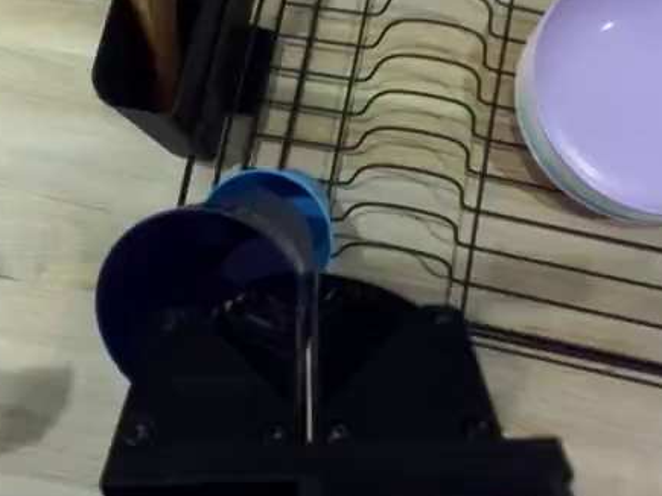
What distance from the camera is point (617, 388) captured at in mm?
411

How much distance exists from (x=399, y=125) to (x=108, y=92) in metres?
0.218

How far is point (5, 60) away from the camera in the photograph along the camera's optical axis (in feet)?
1.412

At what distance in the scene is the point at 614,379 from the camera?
0.412 meters

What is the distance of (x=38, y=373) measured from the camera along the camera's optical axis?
398 mm

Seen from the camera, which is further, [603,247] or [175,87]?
[603,247]

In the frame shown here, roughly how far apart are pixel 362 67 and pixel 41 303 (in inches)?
12.00

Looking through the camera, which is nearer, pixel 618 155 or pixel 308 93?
pixel 618 155

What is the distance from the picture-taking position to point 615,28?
39.8 cm

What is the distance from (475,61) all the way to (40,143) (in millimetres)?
348

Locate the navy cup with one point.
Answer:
(194, 300)

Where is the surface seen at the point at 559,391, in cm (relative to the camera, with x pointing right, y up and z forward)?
(16.2, -10.3, 40.9)

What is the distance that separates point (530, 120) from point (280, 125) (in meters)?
0.180

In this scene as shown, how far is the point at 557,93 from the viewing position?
0.386 meters

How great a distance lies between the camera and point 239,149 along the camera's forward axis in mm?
426

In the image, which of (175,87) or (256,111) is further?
(256,111)

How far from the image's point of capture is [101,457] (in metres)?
0.392

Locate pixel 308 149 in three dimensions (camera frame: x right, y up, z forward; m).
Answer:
(-0.018, 0.076, 0.427)
